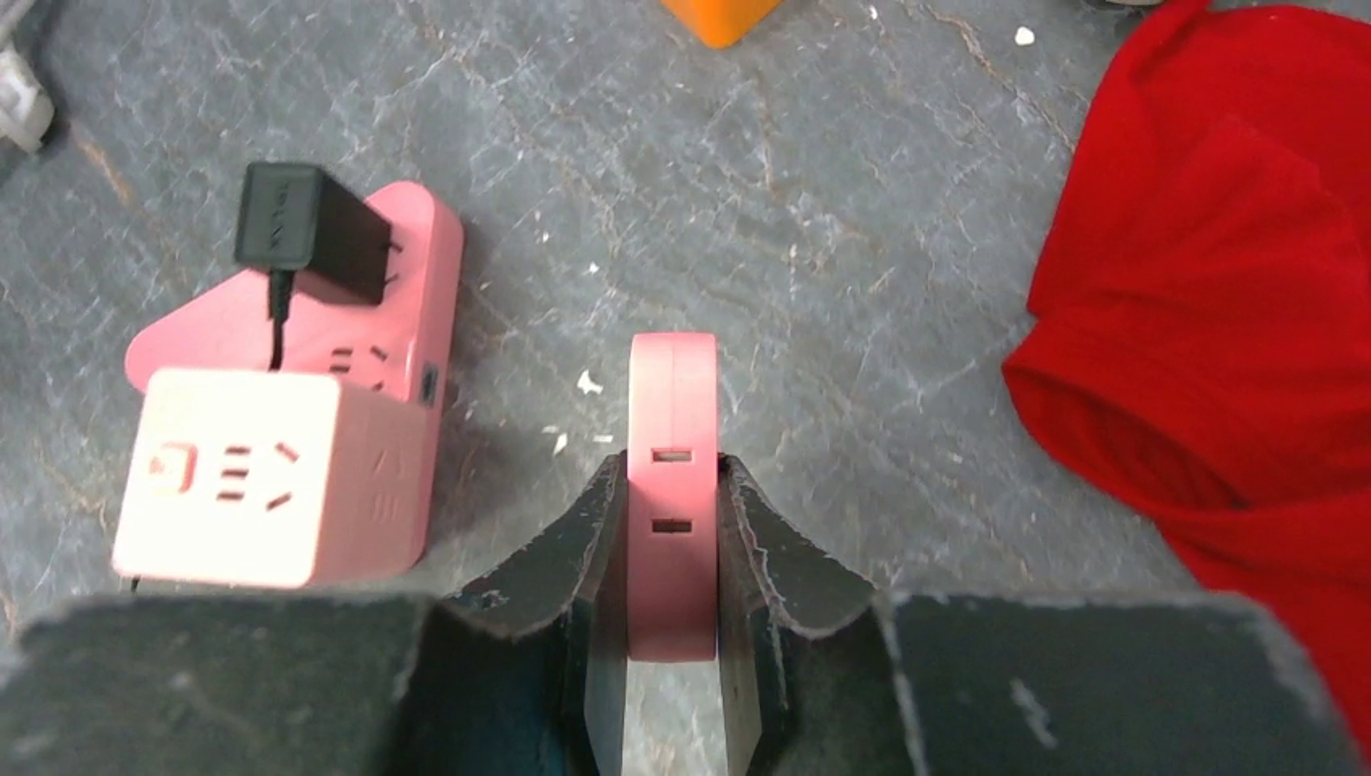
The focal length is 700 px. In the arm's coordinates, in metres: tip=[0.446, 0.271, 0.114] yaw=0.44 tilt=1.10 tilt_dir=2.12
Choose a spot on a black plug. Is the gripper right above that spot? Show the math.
Black plug: at (311, 233)
Spot straight below the gripper: (674, 468)
Error right in the picture ≈ -0.121 m
Error up in the picture ≈ 0.077 m
Picture right, in the arm's axes = (cos(yaw), sin(yaw)) = (cos(0.44), sin(0.44)) = (0.905, 0.426)
Picture up, in the arm's axes = (-sin(yaw), cos(yaw)) = (-0.426, 0.905)
Move = error right × picture right + error up × picture up = -0.121 × (0.905, 0.426) + 0.077 × (-0.426, 0.905) = (-0.142, 0.018) m
New position = tip + move = (0.446, 0.271) + (-0.142, 0.018) = (0.304, 0.289) m
Length of the move = √((-0.142)² + 0.018²) = 0.143 m
Lined up (within 0.02 m)? 0.143 ≥ 0.02, so no
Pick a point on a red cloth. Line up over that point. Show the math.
Red cloth: at (1187, 371)
Spot straight below the gripper: (674, 468)
Error right in the picture ≈ 0.127 m
Error up in the picture ≈ 0.029 m
Picture right, in the arm's axes = (cos(yaw), sin(yaw)) = (cos(0.44), sin(0.44)) = (0.905, 0.426)
Picture up, in the arm's axes = (-sin(yaw), cos(yaw)) = (-0.426, 0.905)
Move = error right × picture right + error up × picture up = 0.127 × (0.905, 0.426) + 0.029 × (-0.426, 0.905) = (0.103, 0.080) m
New position = tip + move = (0.446, 0.271) + (0.103, 0.080) = (0.549, 0.351) m
Length of the move = √(0.103² + 0.080²) = 0.130 m
Lined up before moving (within 0.02 m)? 0.130 ≥ 0.02, so no
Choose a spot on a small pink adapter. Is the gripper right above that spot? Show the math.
Small pink adapter: at (278, 493)
Spot straight below the gripper: (674, 468)
Error right in the picture ≈ -0.116 m
Error up in the picture ≈ -0.003 m
Picture right, in the arm's axes = (cos(yaw), sin(yaw)) = (cos(0.44), sin(0.44)) = (0.905, 0.426)
Picture up, in the arm's axes = (-sin(yaw), cos(yaw)) = (-0.426, 0.905)
Move = error right × picture right + error up × picture up = -0.116 × (0.905, 0.426) + (-0.003) × (-0.426, 0.905) = (-0.104, -0.052) m
New position = tip + move = (0.446, 0.271) + (-0.104, -0.052) = (0.342, 0.219) m
Length of the move = √((-0.104)² + (-0.052)²) = 0.116 m
Lined up (within 0.02 m)? 0.116 ≥ 0.02, so no
